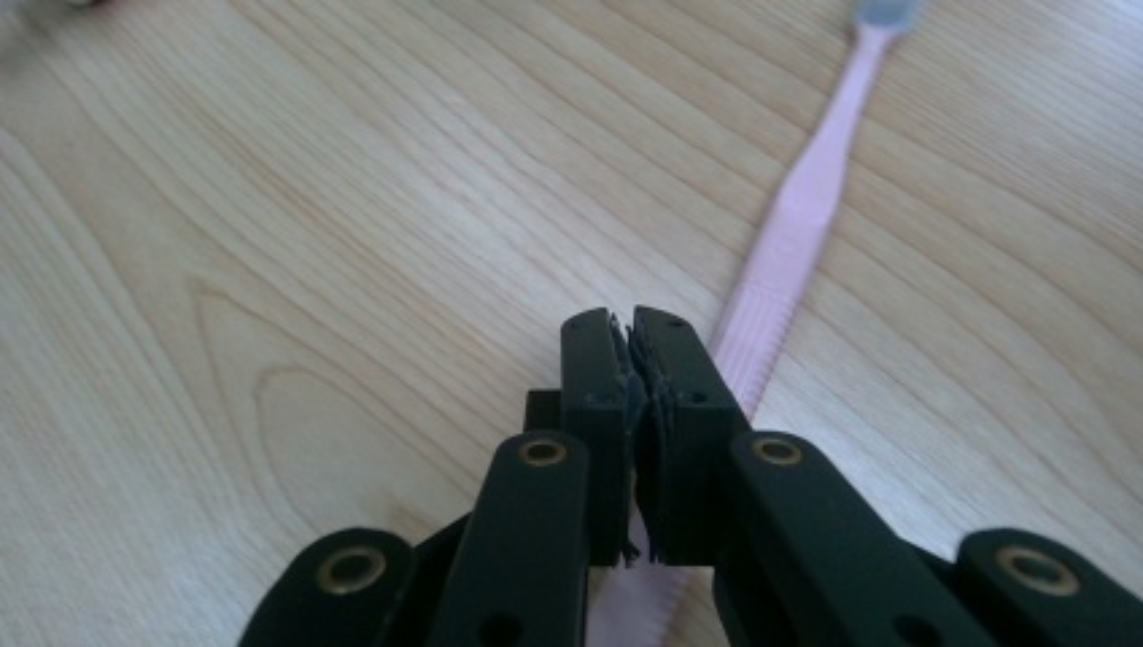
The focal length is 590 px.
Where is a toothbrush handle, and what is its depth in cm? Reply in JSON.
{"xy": [758, 311], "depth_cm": 12.0}
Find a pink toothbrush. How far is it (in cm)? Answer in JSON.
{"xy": [640, 591], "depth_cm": 8.6}
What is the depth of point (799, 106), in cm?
13.6
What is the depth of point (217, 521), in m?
0.115
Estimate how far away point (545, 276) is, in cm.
12.7
